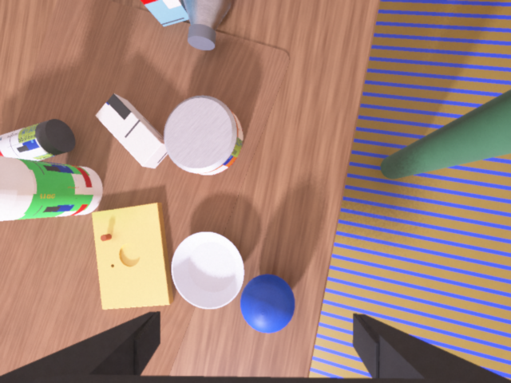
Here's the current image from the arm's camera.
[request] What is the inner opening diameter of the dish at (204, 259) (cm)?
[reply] about 8.3 cm
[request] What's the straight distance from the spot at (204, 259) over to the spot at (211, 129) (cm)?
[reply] about 15.0 cm
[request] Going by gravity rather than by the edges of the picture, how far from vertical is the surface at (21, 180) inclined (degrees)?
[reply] about 1 degree
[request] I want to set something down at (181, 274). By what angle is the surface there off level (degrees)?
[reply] about 51 degrees
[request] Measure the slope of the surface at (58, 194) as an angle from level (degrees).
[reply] about 90 degrees
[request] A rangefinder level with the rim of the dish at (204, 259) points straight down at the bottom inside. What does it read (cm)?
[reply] about 1.5 cm
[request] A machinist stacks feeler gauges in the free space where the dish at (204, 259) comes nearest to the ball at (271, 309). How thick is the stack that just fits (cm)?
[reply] about 0.5 cm
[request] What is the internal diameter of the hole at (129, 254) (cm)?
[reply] about 2.9 cm
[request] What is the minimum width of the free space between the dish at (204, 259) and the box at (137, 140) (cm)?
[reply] about 9.8 cm
